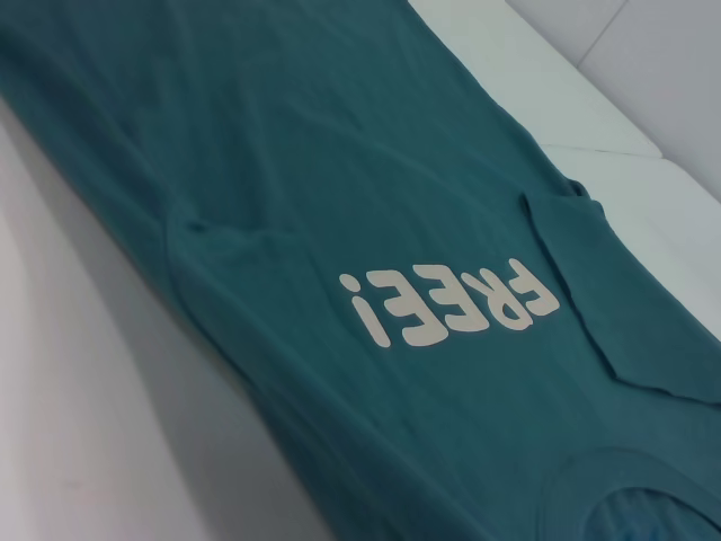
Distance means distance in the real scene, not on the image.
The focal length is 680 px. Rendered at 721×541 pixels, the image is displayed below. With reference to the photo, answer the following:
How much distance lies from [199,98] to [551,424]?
0.288 metres

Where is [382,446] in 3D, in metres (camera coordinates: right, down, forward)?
(0.012, 0.073, 0.290)

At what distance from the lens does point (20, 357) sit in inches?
10.12

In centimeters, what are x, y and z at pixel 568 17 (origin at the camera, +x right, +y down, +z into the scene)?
(30.7, -36.9, 99.3)

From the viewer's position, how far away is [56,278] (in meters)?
0.289

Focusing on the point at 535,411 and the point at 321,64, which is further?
the point at 321,64

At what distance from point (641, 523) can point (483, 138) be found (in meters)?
0.369

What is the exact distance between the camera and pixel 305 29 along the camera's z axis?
0.598 meters

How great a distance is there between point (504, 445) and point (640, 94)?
0.735 meters

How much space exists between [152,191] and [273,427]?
0.141m

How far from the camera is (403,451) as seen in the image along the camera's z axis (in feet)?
1.008

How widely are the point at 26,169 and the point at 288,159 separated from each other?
161mm

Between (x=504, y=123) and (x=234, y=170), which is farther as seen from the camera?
(x=504, y=123)

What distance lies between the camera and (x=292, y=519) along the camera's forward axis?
0.264 m

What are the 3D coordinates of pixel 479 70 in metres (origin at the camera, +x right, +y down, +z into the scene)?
(0.138, -0.226, 0.761)

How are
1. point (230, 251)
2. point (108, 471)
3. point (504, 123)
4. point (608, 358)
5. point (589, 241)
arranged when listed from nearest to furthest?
point (108, 471), point (230, 251), point (608, 358), point (589, 241), point (504, 123)

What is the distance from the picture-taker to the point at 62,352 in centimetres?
26.7

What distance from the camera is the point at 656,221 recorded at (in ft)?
2.263

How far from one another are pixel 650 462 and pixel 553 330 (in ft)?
0.313

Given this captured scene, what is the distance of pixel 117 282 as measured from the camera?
30.4 cm

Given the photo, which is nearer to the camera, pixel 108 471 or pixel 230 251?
pixel 108 471

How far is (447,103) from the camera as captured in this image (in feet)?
2.106

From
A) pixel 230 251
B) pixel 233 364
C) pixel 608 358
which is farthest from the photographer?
pixel 608 358
